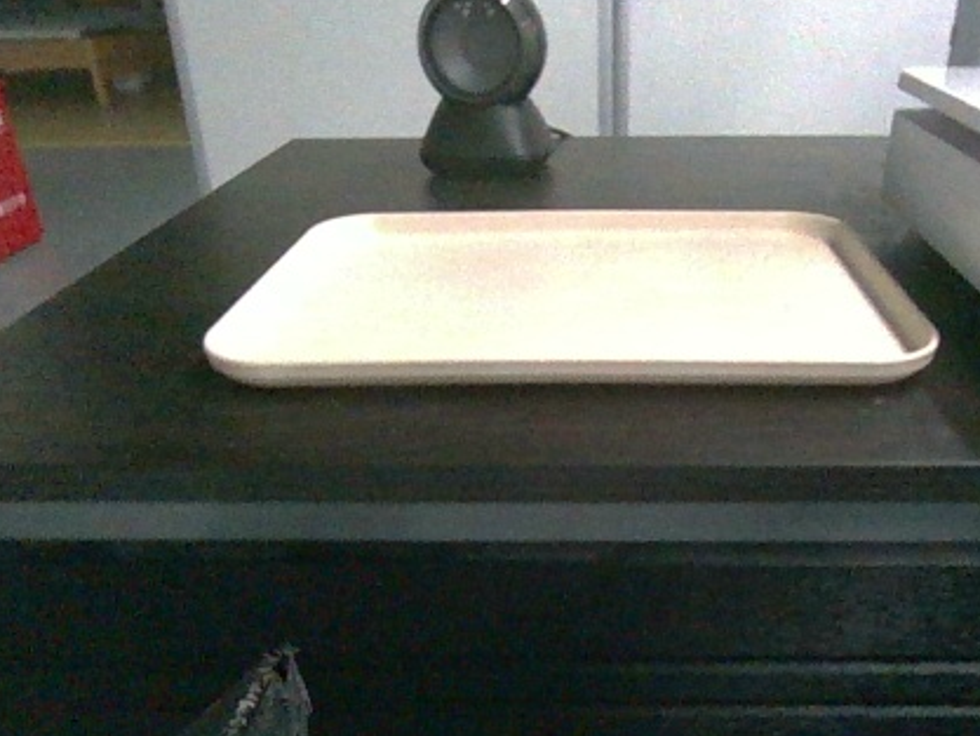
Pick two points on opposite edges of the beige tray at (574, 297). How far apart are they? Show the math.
True size ≈ 30.8 cm
Edge pixels: (240, 299), (905, 296)
Apparent size = √((905 − 240)² + (299 − 296)²) = 665 px
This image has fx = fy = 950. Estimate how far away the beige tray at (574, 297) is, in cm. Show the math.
Depth = focal length × true size / apparent size = 950 × 30.8 / 665 = 44.0 cm
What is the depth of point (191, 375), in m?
0.396
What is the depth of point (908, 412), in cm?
35.6
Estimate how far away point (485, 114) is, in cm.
69.3
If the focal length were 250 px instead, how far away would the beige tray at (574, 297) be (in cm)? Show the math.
Depth = focal length × true size / apparent size = 250 × 30.8 / 665 = 11.6 cm
